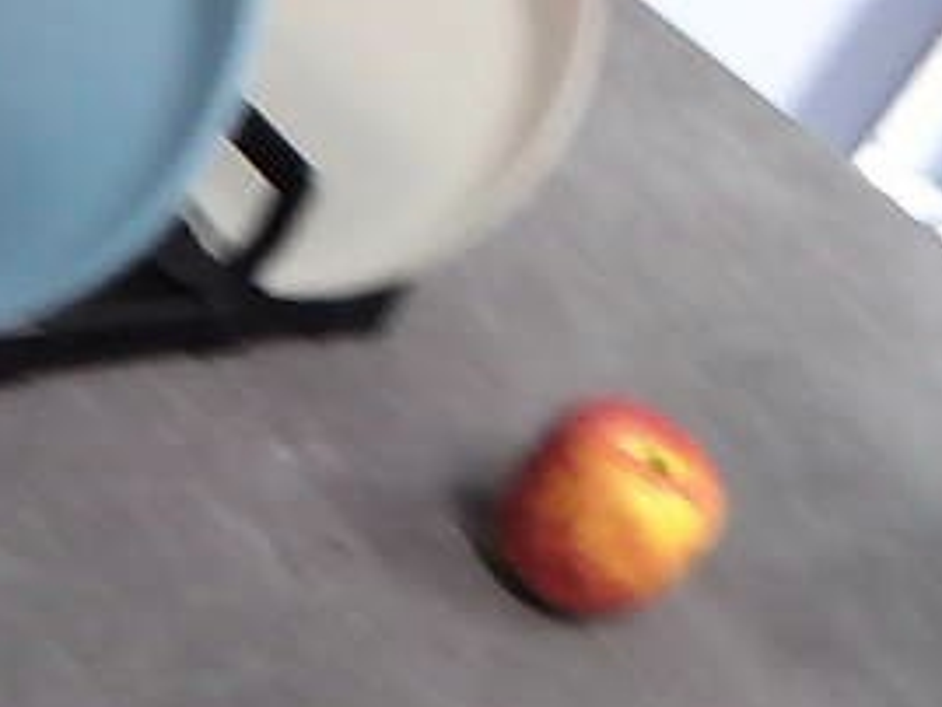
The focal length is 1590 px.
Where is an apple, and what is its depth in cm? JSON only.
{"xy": [611, 509], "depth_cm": 53.4}
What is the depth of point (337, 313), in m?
0.640
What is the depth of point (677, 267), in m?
0.825
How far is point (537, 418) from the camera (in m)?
0.663
